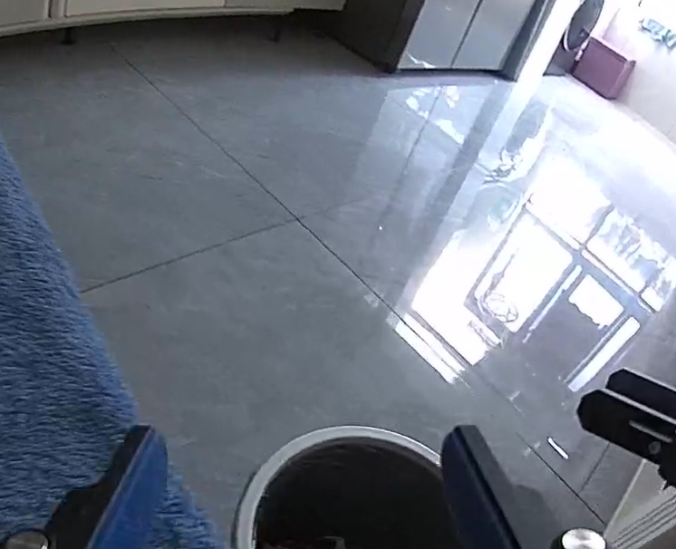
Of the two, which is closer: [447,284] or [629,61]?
[447,284]

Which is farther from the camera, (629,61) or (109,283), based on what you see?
(629,61)

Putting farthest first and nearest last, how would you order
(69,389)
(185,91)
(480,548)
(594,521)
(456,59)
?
(456,59), (185,91), (594,521), (69,389), (480,548)

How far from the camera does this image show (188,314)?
884mm

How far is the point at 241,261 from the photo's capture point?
1018 mm

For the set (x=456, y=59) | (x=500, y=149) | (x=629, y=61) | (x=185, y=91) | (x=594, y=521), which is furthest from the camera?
(x=629, y=61)

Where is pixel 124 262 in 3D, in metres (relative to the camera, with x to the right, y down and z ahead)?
(-0.370, -0.023, 0.919)

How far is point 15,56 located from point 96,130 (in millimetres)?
484

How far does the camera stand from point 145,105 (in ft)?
4.307

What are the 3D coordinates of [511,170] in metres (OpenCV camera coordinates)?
(0.575, -0.342, 1.755)

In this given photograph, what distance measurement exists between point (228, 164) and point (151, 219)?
28.4cm

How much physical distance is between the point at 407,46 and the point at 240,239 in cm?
125.2

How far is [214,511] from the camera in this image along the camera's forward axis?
0.659 m

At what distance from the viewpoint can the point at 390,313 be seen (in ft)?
3.453

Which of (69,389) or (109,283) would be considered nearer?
(69,389)

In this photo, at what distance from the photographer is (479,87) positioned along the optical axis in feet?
7.545

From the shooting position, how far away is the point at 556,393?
1.052 meters

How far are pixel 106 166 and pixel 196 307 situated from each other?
426mm

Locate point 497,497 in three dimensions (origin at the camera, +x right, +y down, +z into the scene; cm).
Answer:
(2.8, 3.9, 8.9)

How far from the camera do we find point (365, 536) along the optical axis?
0.571 metres

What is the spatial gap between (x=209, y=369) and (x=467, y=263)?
684 millimetres

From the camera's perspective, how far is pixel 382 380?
3.027ft

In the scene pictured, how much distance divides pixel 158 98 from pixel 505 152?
1168mm
